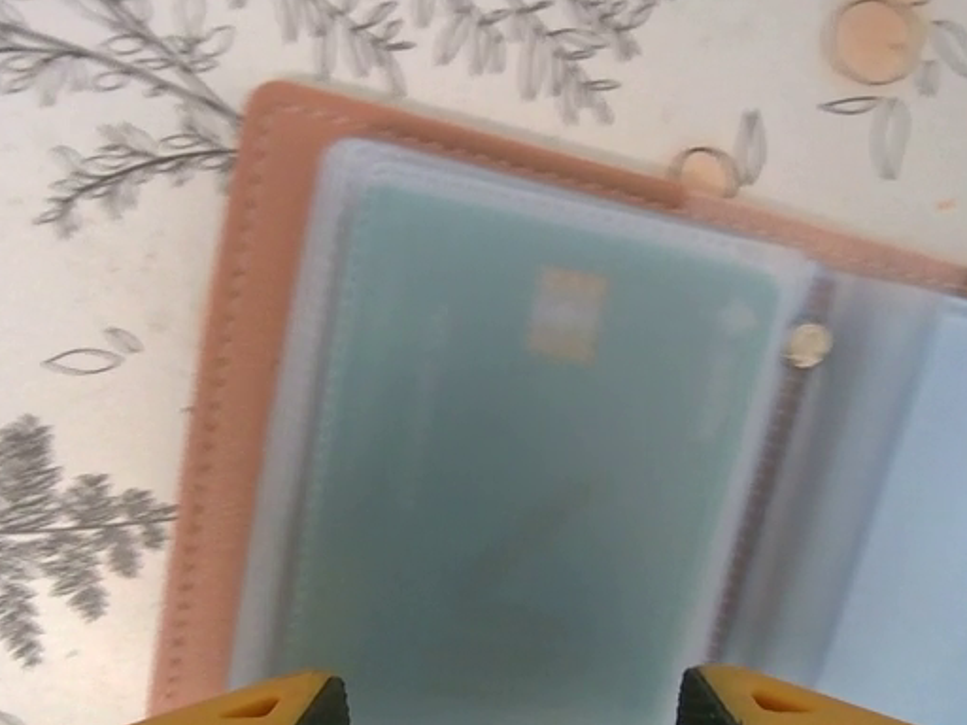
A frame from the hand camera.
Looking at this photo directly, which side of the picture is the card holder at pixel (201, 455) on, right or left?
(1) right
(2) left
2
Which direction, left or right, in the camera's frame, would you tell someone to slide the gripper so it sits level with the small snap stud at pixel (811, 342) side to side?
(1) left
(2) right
2
